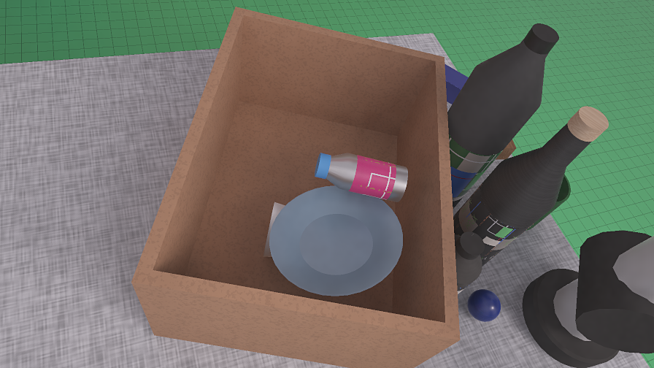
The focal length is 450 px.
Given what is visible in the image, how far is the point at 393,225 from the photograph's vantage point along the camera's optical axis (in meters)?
0.544

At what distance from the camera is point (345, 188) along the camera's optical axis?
0.547m

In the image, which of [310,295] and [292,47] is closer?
[310,295]

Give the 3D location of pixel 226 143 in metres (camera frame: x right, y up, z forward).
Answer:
(-0.154, 0.062, 0.697)

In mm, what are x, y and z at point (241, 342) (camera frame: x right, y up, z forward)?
(-97, -180, 515)

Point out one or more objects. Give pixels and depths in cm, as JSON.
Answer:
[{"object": "ball", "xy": [484, 305], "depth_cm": 59.2}, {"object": "bottle", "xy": [525, 185], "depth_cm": 49.0}, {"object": "plate", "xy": [336, 241], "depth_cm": 54.8}]

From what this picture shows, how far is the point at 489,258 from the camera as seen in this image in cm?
60.9

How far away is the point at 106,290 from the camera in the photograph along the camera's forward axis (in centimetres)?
54.8

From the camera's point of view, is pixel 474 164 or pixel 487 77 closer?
pixel 487 77

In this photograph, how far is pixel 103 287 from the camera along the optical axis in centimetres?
54.9

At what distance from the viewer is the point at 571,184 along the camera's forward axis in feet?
5.416

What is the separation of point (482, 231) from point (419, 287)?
0.113m

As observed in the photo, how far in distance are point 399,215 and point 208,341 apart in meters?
0.309

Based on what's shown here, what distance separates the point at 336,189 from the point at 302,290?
139mm

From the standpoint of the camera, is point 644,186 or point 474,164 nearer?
point 474,164

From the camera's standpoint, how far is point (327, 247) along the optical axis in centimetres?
54.3

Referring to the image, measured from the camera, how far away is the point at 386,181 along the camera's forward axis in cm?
54.2

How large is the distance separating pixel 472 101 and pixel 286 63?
0.923 feet
